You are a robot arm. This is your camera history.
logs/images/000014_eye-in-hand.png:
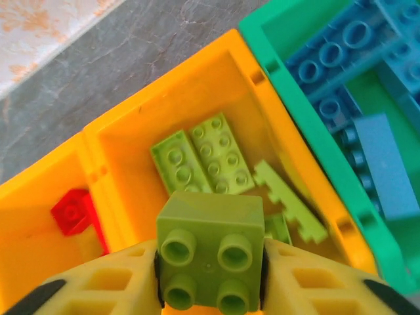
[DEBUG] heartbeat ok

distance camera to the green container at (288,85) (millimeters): 134
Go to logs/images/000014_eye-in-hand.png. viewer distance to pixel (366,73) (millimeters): 191
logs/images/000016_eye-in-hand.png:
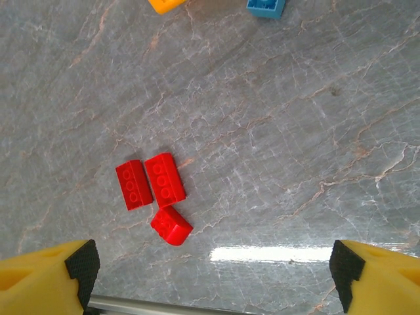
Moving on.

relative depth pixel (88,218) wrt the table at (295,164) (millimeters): 160
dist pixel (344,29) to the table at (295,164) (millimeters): 138
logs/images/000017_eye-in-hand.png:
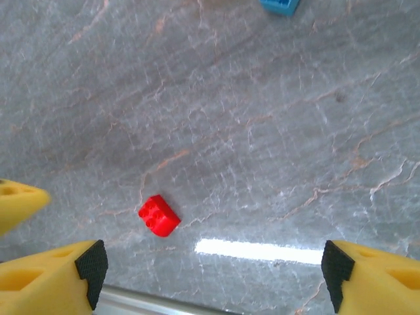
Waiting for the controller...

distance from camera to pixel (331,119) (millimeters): 245
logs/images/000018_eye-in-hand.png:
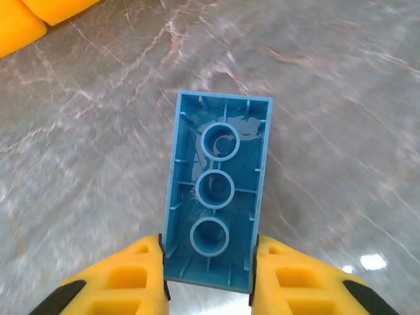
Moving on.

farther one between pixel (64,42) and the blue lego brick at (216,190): pixel (64,42)
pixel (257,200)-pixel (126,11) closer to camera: pixel (257,200)
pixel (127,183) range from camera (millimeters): 126
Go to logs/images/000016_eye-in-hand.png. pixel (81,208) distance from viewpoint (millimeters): 436
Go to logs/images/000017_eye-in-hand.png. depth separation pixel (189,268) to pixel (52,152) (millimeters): 120
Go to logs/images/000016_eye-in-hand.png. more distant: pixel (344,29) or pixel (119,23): pixel (119,23)
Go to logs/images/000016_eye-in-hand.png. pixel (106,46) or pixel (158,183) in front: pixel (158,183)
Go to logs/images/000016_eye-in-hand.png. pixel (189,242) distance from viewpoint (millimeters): 335
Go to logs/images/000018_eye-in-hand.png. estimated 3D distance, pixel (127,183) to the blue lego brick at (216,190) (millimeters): 51
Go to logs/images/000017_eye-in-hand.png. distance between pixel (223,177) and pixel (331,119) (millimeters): 129
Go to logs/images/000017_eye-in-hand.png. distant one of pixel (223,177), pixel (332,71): pixel (223,177)
